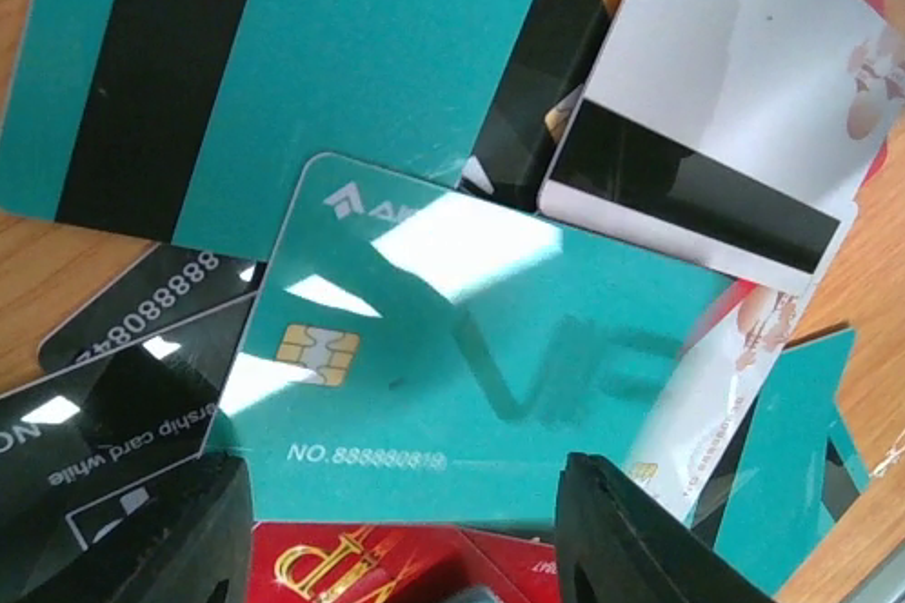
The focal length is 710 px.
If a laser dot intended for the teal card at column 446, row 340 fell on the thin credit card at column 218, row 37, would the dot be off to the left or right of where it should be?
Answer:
left
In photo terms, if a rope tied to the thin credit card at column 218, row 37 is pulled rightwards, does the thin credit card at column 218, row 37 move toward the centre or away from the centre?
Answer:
toward the centre
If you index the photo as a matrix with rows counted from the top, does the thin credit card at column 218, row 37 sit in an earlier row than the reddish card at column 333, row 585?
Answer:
yes
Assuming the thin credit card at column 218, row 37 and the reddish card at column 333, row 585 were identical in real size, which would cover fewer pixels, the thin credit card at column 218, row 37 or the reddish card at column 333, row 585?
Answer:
the reddish card
